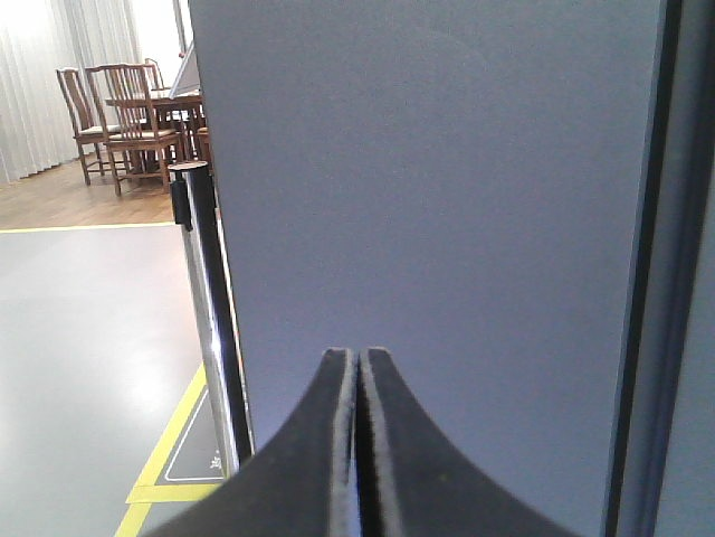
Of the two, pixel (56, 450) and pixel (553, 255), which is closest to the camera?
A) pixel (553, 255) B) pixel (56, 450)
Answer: A)
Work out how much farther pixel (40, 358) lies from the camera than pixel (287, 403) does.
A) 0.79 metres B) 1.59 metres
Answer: B)
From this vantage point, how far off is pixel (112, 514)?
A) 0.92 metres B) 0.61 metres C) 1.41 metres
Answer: C)
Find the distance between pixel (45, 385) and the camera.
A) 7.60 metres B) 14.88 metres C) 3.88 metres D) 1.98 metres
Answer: D)
